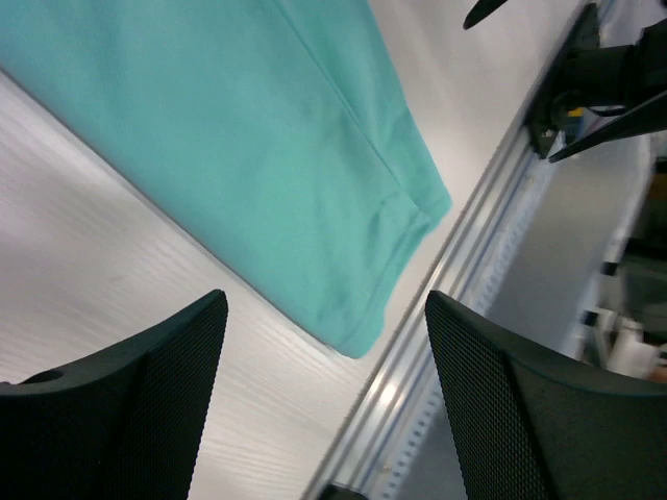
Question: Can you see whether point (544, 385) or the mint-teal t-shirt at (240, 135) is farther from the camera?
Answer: the mint-teal t-shirt at (240, 135)

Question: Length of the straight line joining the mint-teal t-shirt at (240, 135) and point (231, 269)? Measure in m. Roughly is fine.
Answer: 0.07 m

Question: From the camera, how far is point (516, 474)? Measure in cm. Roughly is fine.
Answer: 8 cm

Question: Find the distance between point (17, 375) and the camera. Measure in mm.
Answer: 167 mm

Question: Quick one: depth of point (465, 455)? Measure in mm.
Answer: 112 mm

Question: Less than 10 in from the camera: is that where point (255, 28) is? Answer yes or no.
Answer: yes

